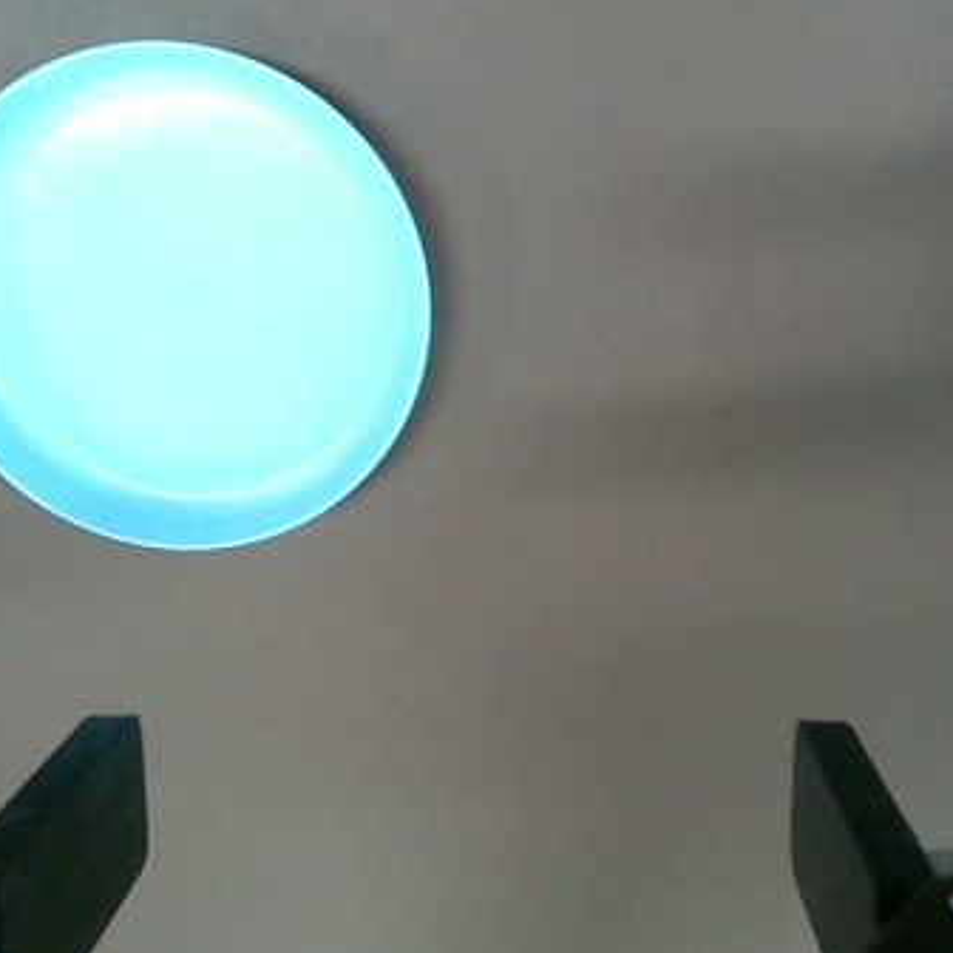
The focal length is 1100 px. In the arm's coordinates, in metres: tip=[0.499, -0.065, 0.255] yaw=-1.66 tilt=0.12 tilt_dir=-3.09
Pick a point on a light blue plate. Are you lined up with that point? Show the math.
Light blue plate: pixel (171, 290)
Going straight down, the gripper lands at: (499, 391)
Error right in the picture ≈ -0.120 m
Error up in the picture ≈ 0.042 m
Picture right, in the arm's axes = (cos(yaw), sin(yaw)) = (cos(-1.66), sin(-1.66)) = (-0.089, -0.996)
Picture up, in the arm's axes = (-sin(yaw), cos(yaw)) = (0.996, -0.089)
Move = error right · picture right + error up · picture up = -0.120 · (-0.089, -0.996) + 0.042 · (0.996, -0.089) = (0.053, 0.116) m
Target = tip + move = (0.499, -0.065) + (0.053, 0.116) = (0.552, 0.051) m
Length of the move = √(0.053² + 0.116²) = 0.128 m
Lined up (within 0.02 m)? 0.128 ≥ 0.02, so no
